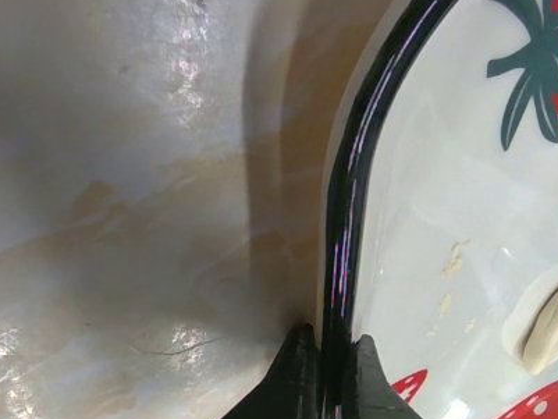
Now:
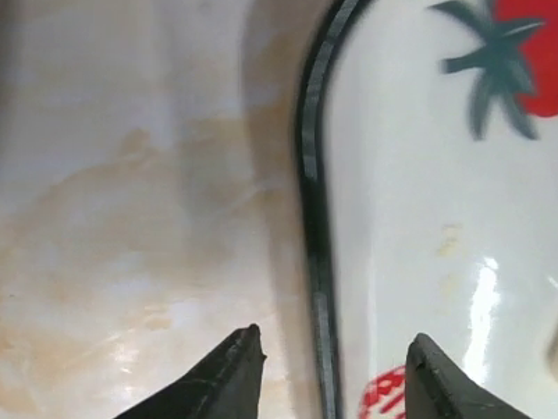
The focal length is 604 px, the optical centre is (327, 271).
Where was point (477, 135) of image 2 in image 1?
[505, 143]
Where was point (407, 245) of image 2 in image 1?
[412, 270]
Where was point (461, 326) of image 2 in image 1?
[453, 336]
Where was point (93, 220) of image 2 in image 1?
[34, 307]
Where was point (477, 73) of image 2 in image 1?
[520, 73]
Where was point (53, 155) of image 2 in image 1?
out of view
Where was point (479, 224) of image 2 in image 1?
[486, 236]
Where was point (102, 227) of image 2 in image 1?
[46, 313]
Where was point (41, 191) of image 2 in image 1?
out of view
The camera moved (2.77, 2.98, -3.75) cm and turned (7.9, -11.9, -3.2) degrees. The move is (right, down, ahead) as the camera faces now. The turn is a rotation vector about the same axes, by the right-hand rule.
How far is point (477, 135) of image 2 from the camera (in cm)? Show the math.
In image 1: (505, 143)
Lens distortion: small
Corrected for the turn = (505, 143) rotated by (-7.9, 11.9, 3.2) degrees = (653, 235)
Parallax in x = 653 − 477 = 176 px
Pixels from centre = 653 − 327 = 326 px
Depth = (focal length × move right − pixels from centre × move ahead) ÷ parallax = (604 × 2.77 − 326 × (-3.75)) ÷ 176 = (1673.08 − (-1222.5)) ÷ 176 = 2895.58 ÷ 176 = 16.5 cm
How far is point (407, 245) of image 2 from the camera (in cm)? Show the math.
In image 1: (412, 270)
Lens distortion: small
Corrected for the turn = (412, 270) rotated by (-7.9, 11.9, 3.2) degrees = (545, 365)
Parallax in x = 545 − 407 = 138 px
Pixels from centre = 545 − 327 = 218 px
Depth = (focal length × move right − pixels from centre × move ahead) ÷ parallax = (604 × 2.77 − 218 × (-3.75)) ÷ 138 = (1673.08 − (-817.5)) ÷ 138 = 2490.58 ÷ 138 = 18.0 cm
